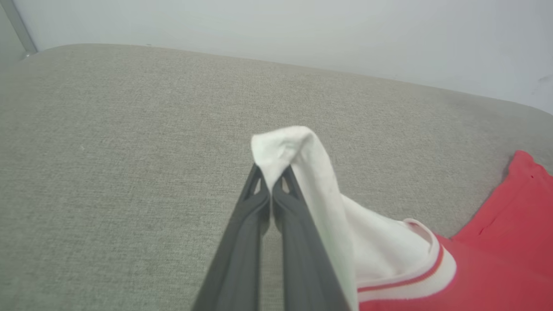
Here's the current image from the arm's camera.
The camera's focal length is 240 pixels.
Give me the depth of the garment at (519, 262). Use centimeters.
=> about 19.4 cm
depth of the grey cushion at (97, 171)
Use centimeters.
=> about 20.1 cm
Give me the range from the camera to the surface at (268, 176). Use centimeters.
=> about 8.8 cm
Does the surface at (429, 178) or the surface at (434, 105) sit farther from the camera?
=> the surface at (434, 105)
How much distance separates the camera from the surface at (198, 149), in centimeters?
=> about 23.2 cm
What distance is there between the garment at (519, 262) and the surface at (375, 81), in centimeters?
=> about 32.3 cm
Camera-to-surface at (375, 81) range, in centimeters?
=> about 41.8 cm
